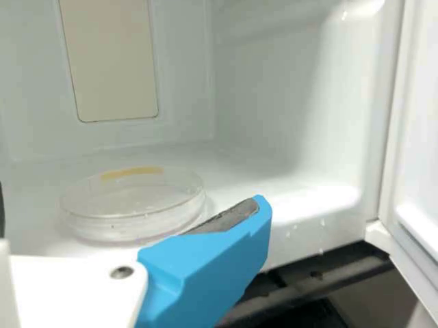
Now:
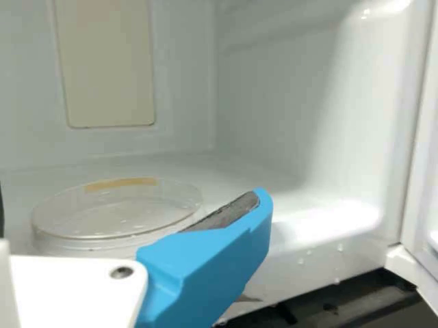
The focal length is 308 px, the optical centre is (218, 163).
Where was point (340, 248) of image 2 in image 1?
[322, 223]
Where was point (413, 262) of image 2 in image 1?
[388, 235]
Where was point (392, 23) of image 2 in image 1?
[366, 25]
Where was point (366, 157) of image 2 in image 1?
[347, 143]
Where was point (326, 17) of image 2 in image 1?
[312, 17]
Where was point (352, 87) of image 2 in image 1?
[334, 81]
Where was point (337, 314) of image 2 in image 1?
[321, 280]
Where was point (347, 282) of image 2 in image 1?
[330, 252]
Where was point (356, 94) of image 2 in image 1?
[337, 88]
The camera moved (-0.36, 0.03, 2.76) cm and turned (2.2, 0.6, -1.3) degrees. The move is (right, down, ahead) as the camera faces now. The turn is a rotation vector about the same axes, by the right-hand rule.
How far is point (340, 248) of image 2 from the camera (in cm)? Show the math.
In image 1: (322, 223)
Lens distortion: small
With the camera's turn undone = (322, 223) rotated by (-2.2, -0.6, 1.3) degrees = (318, 237)
Disparity in x = 318 − 340 = -22 px
Pixels from centre = 318 − 218 = 100 px
Depth = (focal length × move right − pixels from centre × move ahead) / disparity = (308 × (-0.36) − 100 × 2.76) / (-22) = (-110.88 − 276) / (-22) = -386.88 / (-22) = 17.6 cm
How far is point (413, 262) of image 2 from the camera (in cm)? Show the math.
In image 1: (388, 235)
Lens distortion: small
With the camera's turn undone = (388, 235) rotated by (-2.2, -0.6, 1.3) degrees = (384, 251)
Disparity in x = 384 − 413 = -29 px
Pixels from centre = 384 − 218 = 166 px
Depth = (focal length × move right − pixels from centre × move ahead) / disparity = (308 × (-0.36) − 166 × 2.76) / (-29) = (-110.88 − 458.16) / (-29) = -569.04 / (-29) = 19.6 cm
